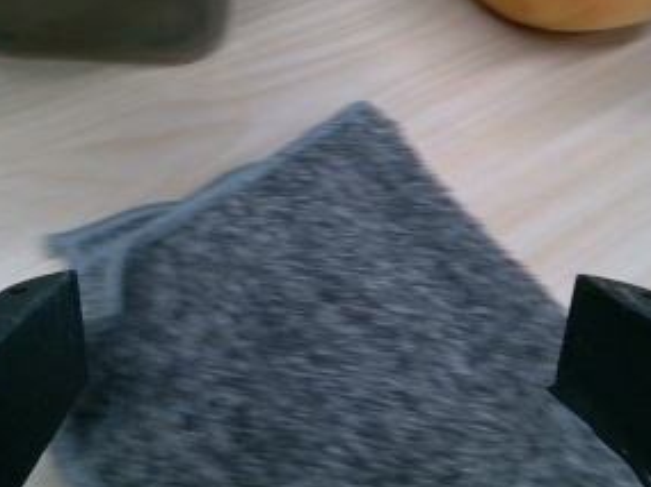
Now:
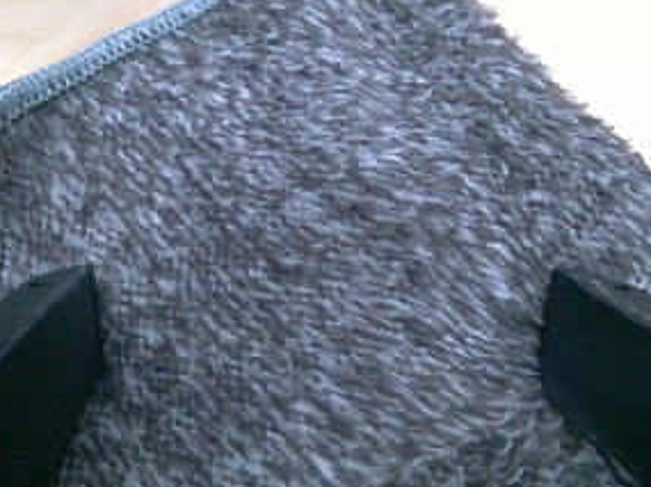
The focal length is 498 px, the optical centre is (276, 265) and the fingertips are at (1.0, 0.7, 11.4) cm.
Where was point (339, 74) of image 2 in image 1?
[347, 224]
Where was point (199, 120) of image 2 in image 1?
[255, 253]
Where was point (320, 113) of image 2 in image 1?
[336, 251]
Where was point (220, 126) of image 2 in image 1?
[269, 258]
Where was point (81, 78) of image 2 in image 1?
[179, 223]
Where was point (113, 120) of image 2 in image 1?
[199, 251]
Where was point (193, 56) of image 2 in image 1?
[250, 209]
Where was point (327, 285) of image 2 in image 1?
[347, 368]
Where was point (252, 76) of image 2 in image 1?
[290, 224]
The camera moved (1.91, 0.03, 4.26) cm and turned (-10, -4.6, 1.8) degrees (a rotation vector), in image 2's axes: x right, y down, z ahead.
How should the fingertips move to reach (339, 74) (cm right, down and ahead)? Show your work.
Same point in image 1: (347, 224)
Lens distortion: small
Corrected for the turn = (347, 224) rotated by (10, 4.6, -1.8) degrees = (389, 130)
Shift in y = 130 − 74 = 56 px
Pixels from centre = 130 − 265 = -135 px
Depth = (focal length × move down − pixels from centre × move ahead) ÷ shift = (498 × 0.03 − (-135) × 4.26) ÷ 56 = (14.94 − (-575.1)) ÷ 56 = 590.04 ÷ 56 = 10.5 cm
Right of the camera = (x − centre x) × depth ÷ focal length = (339 − 276) × 10.5 ÷ 498 = 1.3 cm
Down from the camera = (y − centre y) × depth ÷ focal length = (74 − 265) × 10.5 ÷ 498 = -4.0 cm
From the fingertips = (right, down, depth) − fingertips = (1.3, -4.0, 10.5) − (1.0, 0.7, 11.4) = (0.3, -4.7, -0.9) cm
Between the fingers? no
